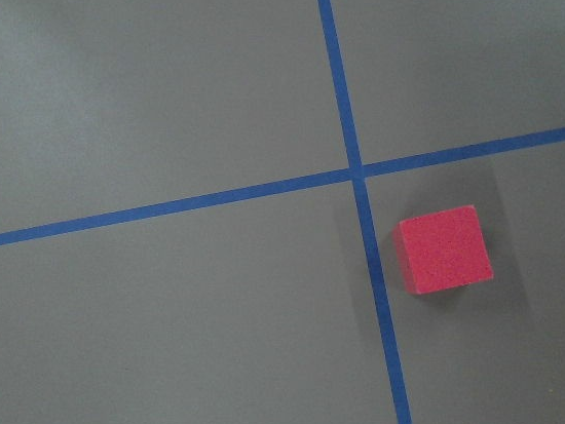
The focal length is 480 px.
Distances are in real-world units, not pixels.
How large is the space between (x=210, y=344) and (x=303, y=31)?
26.8 cm

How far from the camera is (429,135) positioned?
378 mm

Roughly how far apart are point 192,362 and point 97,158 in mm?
191

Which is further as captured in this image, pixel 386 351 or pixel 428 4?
pixel 428 4

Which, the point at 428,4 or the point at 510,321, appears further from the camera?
the point at 428,4

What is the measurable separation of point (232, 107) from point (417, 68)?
0.152 m

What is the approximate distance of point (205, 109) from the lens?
15.77 inches

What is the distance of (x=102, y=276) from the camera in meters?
0.393

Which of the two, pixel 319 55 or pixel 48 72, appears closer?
pixel 319 55

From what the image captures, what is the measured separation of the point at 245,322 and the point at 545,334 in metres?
0.222

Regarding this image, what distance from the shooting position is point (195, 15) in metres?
0.412

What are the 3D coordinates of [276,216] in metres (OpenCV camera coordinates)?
(-0.005, 0.003, 0.383)

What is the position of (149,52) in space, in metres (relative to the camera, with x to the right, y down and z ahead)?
(-0.116, -0.138, 0.412)

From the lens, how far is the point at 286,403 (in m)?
0.365

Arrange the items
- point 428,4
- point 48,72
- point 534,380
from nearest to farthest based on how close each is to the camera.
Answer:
point 534,380 → point 428,4 → point 48,72

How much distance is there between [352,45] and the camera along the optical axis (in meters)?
0.393

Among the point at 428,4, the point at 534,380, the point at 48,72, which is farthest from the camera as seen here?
the point at 48,72

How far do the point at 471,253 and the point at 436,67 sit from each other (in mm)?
158

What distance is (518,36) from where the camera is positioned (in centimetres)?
38.0

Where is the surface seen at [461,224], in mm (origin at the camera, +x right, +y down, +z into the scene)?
(117, 8, 315)

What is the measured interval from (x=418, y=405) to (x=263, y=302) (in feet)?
0.452

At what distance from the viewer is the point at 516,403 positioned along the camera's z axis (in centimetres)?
34.8

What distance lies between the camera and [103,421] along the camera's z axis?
1.240 feet
